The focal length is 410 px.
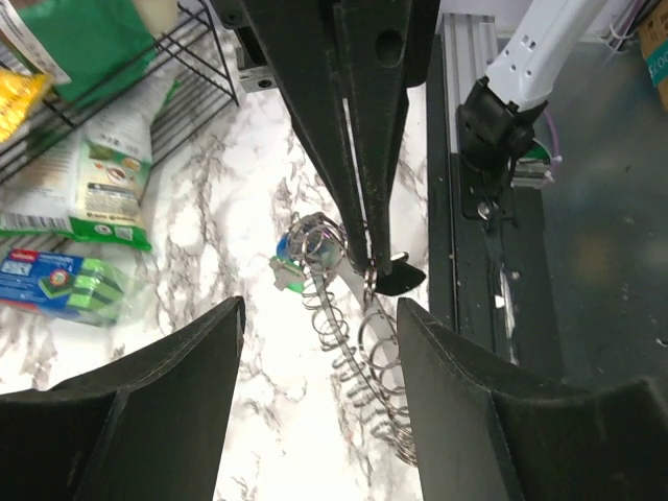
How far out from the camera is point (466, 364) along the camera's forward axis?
0.277ft

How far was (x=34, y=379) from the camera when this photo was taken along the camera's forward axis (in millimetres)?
485

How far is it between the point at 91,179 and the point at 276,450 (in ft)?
1.268

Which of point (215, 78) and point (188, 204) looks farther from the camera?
point (215, 78)

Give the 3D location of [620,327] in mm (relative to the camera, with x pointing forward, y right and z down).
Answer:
(512, 359, 91)

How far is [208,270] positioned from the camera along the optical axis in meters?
0.540

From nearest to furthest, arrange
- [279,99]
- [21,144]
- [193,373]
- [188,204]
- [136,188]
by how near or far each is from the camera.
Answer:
[193,373] < [21,144] < [136,188] < [188,204] < [279,99]

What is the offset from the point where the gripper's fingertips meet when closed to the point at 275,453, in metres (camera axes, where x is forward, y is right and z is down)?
(0.307, -0.063, 0.204)

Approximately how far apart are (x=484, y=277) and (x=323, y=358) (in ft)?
0.779

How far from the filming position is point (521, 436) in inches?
1.98

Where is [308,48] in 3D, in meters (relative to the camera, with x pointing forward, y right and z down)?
(0.113, -0.008, -0.057)

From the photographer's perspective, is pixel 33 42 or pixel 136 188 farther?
pixel 136 188

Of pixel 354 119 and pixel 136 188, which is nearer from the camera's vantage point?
pixel 354 119

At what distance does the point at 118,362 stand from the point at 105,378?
0.013 m

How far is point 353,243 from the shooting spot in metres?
0.153

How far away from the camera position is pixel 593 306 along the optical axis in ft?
1.714

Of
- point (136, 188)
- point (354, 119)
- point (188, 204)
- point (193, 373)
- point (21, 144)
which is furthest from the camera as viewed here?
point (188, 204)

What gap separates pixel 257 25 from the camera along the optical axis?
10.8cm

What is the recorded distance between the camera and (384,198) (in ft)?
0.463

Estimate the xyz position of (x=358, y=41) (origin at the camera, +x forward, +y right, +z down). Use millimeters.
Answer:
(111, 6, -58)

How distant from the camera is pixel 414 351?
0.377 ft

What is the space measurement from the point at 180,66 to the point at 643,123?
749mm

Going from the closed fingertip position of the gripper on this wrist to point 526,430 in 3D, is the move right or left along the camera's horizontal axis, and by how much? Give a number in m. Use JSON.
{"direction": "right", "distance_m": 0.029}

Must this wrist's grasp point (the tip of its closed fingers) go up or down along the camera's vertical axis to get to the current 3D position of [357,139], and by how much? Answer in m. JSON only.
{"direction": "up", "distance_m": 0.055}

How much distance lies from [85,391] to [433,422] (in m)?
0.071

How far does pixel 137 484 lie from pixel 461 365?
0.212 feet

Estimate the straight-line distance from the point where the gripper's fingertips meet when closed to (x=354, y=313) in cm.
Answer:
37.5
